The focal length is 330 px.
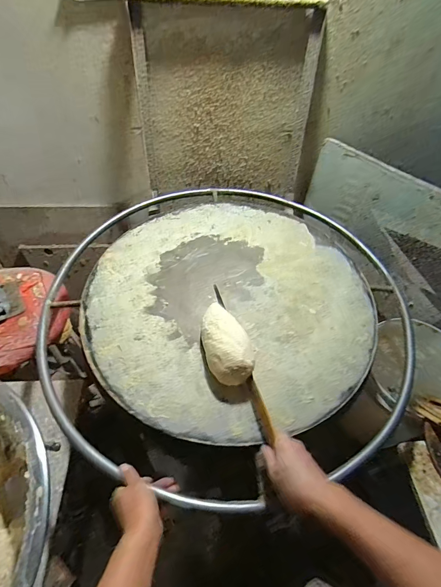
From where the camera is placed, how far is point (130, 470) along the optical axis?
53.2cm

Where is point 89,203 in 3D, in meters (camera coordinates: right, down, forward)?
(-0.460, -0.317, 1.159)

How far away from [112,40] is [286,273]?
70.4 centimetres

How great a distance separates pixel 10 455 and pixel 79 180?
82.5cm

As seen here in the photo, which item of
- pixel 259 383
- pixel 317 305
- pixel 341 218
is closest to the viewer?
pixel 259 383

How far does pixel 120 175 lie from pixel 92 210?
0.19m

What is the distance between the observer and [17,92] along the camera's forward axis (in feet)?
2.99

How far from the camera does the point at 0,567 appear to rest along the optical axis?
0.56m

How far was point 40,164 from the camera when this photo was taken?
106.5cm

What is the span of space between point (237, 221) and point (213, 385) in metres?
0.47

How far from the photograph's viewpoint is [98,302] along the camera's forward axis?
0.72 metres

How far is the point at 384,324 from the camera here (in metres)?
0.92

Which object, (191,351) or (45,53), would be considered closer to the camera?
(191,351)

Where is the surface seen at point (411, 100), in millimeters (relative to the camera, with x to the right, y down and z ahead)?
(556, -560, 962)

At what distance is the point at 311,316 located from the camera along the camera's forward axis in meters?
0.71

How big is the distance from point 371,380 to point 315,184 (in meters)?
0.66

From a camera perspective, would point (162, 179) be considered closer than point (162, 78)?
No

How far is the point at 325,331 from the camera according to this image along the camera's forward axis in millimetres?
693

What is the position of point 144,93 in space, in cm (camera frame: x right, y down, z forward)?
(-20.0, -53.0, 87.7)

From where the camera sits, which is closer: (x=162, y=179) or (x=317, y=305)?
(x=317, y=305)

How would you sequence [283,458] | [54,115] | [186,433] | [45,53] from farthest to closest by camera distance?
[54,115]
[45,53]
[186,433]
[283,458]

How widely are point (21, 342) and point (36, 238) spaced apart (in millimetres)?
536

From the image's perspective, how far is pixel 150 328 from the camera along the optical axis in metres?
0.68
